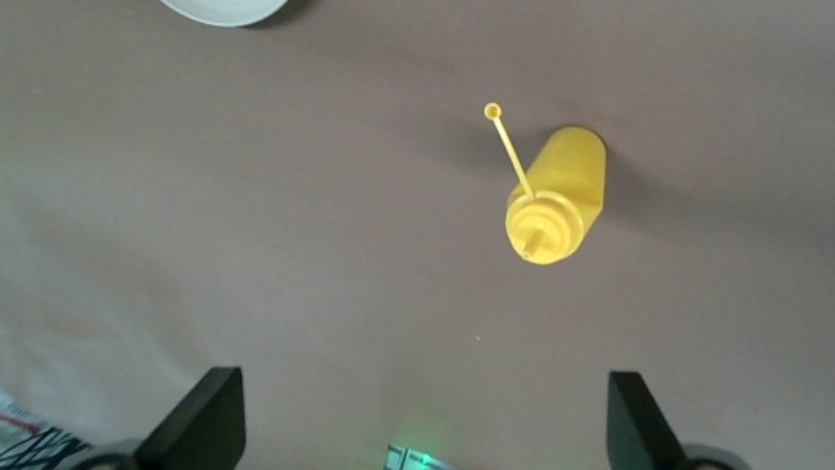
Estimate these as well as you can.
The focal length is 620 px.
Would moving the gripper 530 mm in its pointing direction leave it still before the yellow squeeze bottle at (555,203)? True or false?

false

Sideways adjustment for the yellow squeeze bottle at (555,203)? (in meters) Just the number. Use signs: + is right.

0.064

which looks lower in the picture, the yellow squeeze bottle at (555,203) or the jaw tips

the jaw tips

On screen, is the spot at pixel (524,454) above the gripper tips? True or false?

false

